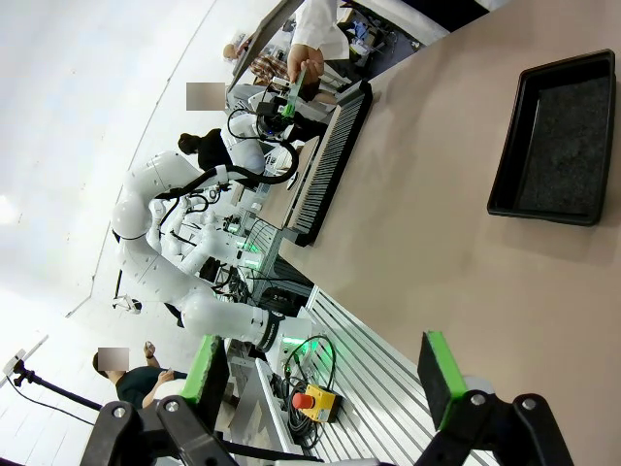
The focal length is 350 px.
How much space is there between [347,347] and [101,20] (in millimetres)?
5604

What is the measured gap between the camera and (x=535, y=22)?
1.206 ft

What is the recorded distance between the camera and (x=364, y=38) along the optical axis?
3.520 m

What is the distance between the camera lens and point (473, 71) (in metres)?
0.494

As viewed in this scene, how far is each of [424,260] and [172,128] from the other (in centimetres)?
497.6

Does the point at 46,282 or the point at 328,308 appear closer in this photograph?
the point at 328,308

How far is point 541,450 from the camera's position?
64 mm

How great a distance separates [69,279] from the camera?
14.762 feet

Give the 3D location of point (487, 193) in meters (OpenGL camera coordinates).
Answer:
(0.215, 0.058, -0.390)

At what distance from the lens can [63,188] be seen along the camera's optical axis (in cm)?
421.6

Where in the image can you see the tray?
[559, 146]

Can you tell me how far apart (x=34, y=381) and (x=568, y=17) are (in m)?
1.039

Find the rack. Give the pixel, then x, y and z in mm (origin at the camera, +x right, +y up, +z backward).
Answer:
[331,160], at (53, 220, -942)

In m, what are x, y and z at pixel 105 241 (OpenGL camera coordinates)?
(-3.088, -0.006, -4.597)

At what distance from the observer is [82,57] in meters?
3.841

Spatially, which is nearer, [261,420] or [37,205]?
[261,420]

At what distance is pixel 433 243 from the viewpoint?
0.462 m

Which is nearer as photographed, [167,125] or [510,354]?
[510,354]

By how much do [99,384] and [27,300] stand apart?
1.799 metres
